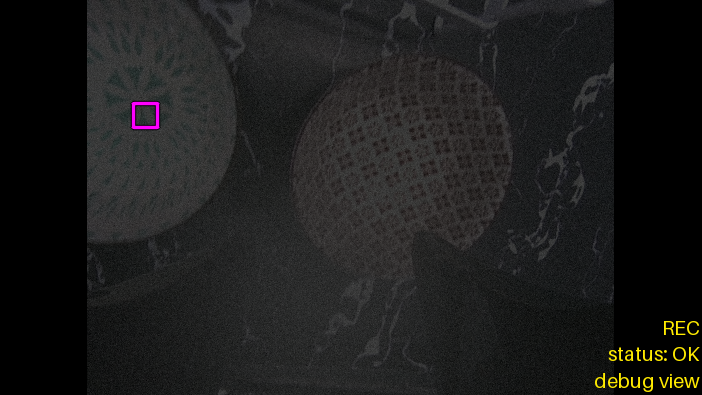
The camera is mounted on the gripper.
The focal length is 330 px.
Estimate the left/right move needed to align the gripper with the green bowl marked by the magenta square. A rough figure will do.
left by 0.10 meters
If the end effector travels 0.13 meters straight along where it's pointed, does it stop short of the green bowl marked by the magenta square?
no
